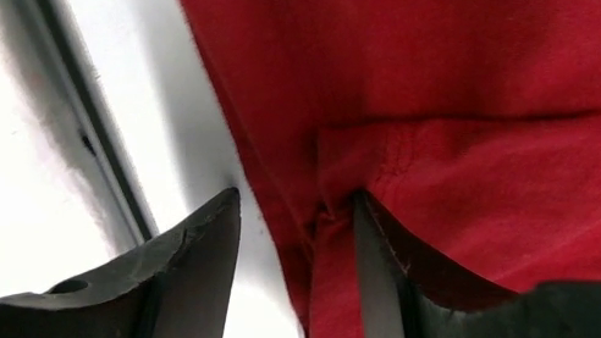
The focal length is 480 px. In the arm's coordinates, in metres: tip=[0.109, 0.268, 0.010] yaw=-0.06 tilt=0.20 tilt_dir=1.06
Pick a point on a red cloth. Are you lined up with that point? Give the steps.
Red cloth: pixel (447, 32)
Spot straight below the gripper: (295, 199)
Error right in the image ≈ 0.038 m
Error up in the image ≈ 0.056 m
Image right, in the arm's axes = (cos(yaw), sin(yaw)) = (cos(-0.06), sin(-0.06)) = (0.998, -0.060)
Image up, in the arm's axes = (-sin(yaw), cos(yaw)) = (0.060, 0.998)
Move = error right × image right + error up × image up = 0.038 × (0.998, -0.060) + 0.056 × (0.060, 0.998) = (0.041, 0.054) m
New position = tip + move = (0.109, 0.268) + (0.041, 0.054) = (0.150, 0.322) m
Length of the move = √(0.041² + 0.054²) = 0.068 m
Lined up (within 0.02 m)? 0.068 ≥ 0.02, so no
